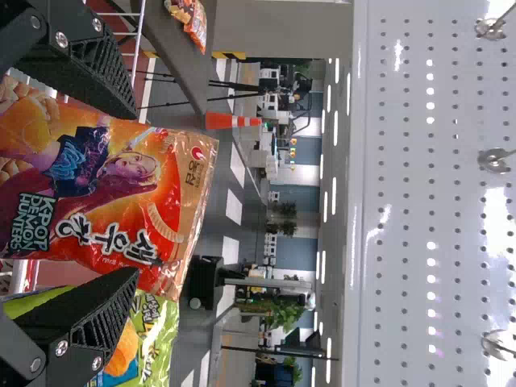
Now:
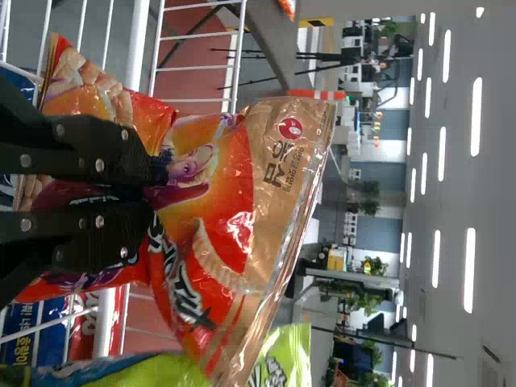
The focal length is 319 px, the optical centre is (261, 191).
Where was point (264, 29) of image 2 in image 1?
[176, 59]
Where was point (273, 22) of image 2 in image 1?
[185, 54]
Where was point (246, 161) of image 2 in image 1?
moved
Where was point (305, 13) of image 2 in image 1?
[220, 46]
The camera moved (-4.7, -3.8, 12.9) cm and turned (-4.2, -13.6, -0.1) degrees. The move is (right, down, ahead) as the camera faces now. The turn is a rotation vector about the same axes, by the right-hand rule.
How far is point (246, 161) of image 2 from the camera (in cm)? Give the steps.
Match in image 1: it moved, so can't triangulate
Estimated depth ≈ 16.0 cm
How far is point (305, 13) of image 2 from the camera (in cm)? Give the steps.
Match in image 1: (220, 46)
Lens distortion: small
Corrected for the turn = (220, 46) rotated by (4.2, 13.6, 0.1) degrees = (296, 17)
Disparity in x = 296 − 305 = -9 px, too small to triangulate
Estimated depth ≈ 205.4 cm
